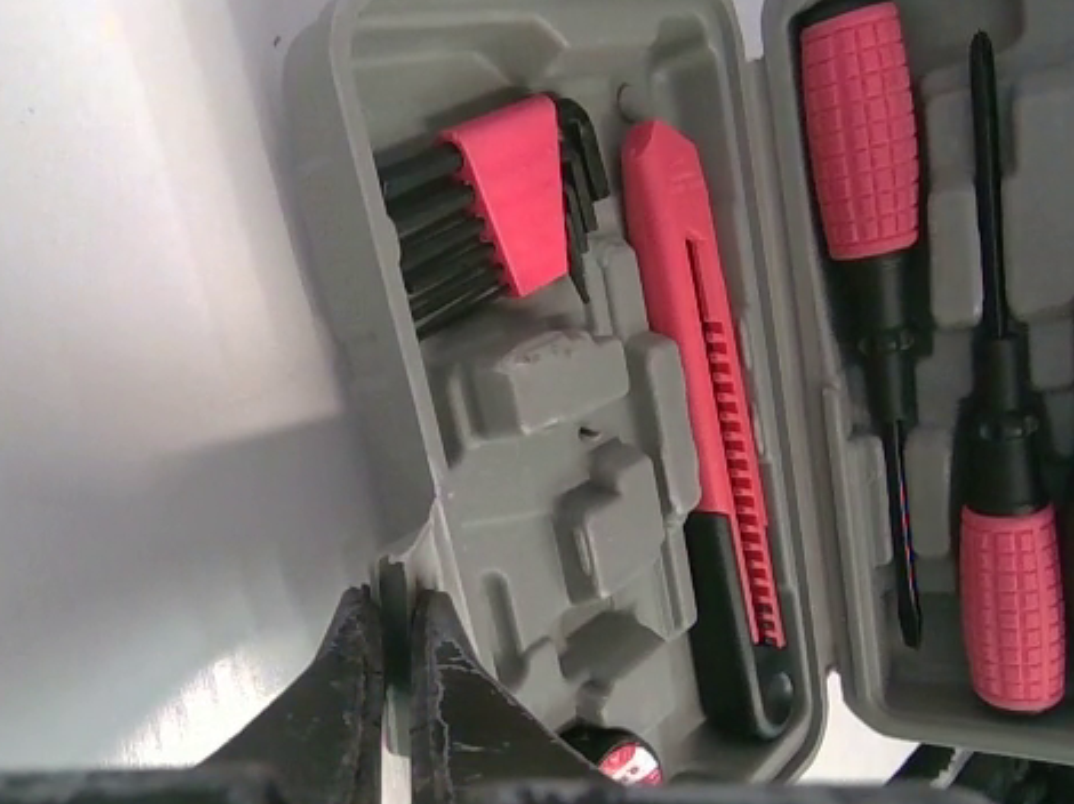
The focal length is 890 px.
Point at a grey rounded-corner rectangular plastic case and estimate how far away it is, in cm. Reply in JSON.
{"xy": [526, 430], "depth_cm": 16.6}
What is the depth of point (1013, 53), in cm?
19.0
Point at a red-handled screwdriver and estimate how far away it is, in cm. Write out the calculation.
Pixel: (1013, 624)
Endpoints: (969, 49), (1020, 712)
Size in the image = sqrt((1020 - 969)^2 + (712 - 49)^2) = 665 px
Real size: about 16.3 cm
Depth = focal length * real size / size in the image = 890 * 16.3 / 665 = 21.8 cm
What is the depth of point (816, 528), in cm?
24.1
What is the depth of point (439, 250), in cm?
16.2
